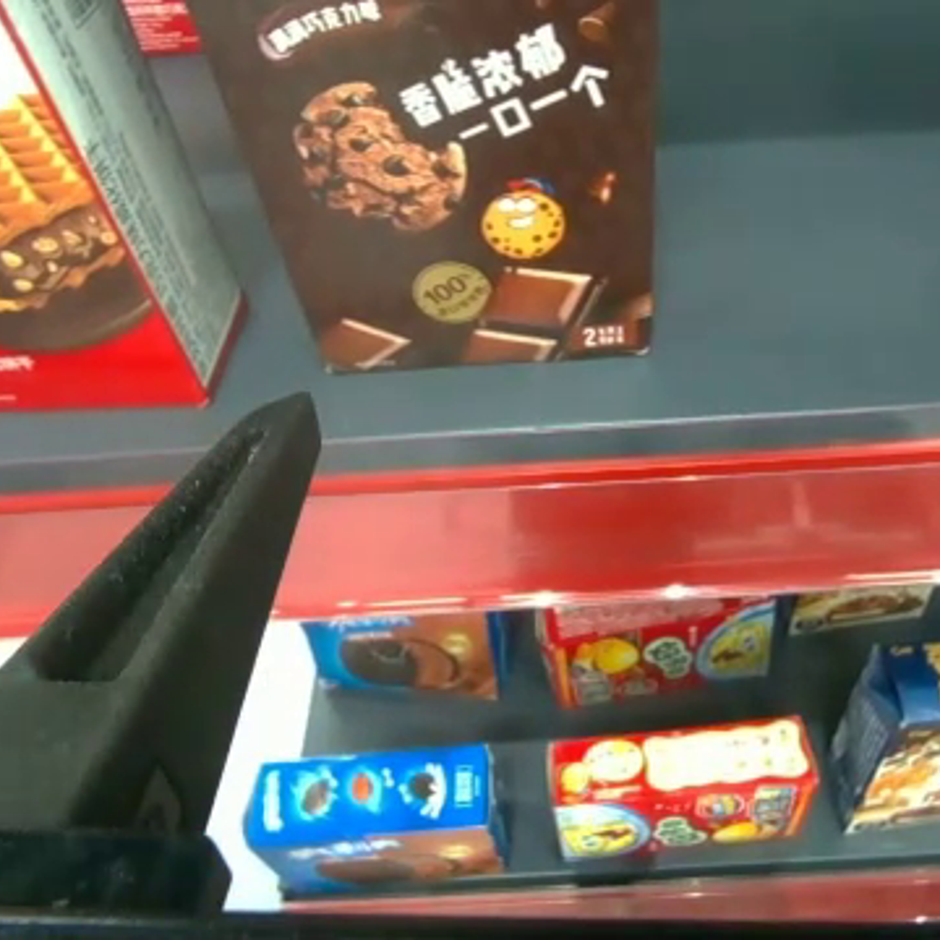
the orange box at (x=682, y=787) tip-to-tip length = 13.9 cm.
